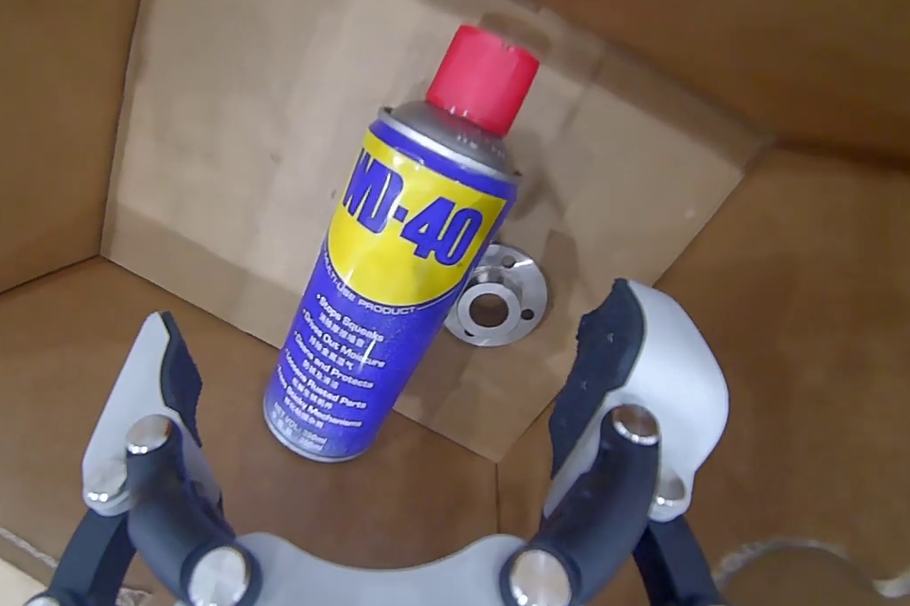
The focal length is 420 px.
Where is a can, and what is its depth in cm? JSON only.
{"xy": [395, 265], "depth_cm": 15.6}
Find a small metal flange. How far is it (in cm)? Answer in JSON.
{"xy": [501, 301], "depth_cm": 20.4}
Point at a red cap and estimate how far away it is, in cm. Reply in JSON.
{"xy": [483, 74], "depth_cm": 14.3}
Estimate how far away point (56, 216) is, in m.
0.217
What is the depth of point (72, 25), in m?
0.174
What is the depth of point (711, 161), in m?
0.176
